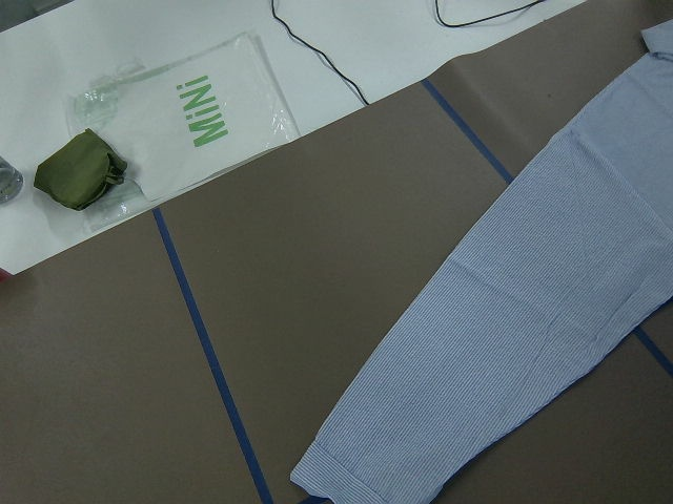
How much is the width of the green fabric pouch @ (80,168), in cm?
11.7 centimeters
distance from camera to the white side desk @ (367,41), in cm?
87.1 centimeters
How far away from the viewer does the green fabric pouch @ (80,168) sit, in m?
0.757 meters
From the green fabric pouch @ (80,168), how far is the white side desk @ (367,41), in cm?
52.7 centimeters
